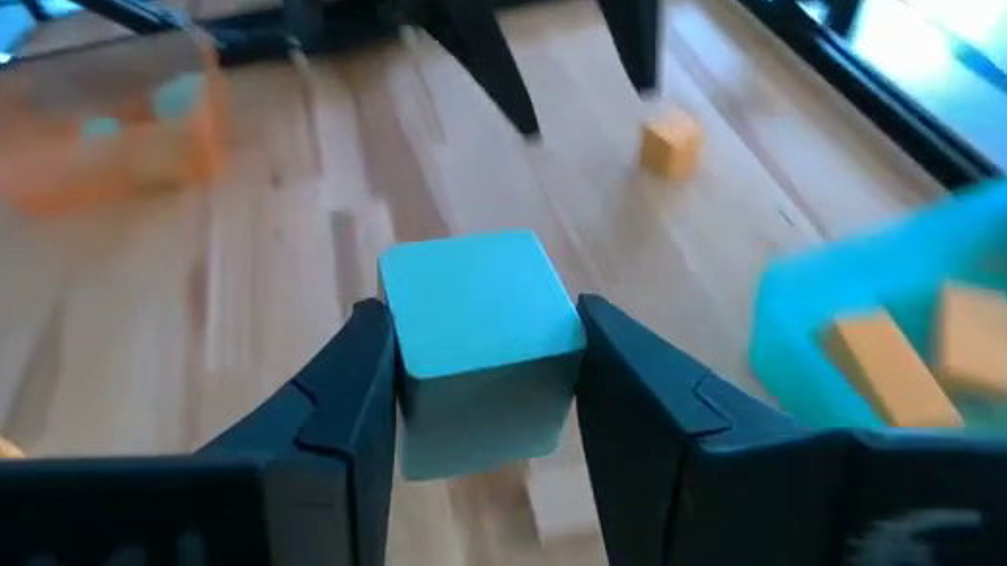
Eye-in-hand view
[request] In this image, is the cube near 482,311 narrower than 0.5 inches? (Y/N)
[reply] N
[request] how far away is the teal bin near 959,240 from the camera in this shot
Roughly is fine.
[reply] around 14 inches
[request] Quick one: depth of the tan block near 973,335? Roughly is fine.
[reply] around 12 inches
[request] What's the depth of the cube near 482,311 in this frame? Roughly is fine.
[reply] around 4 inches
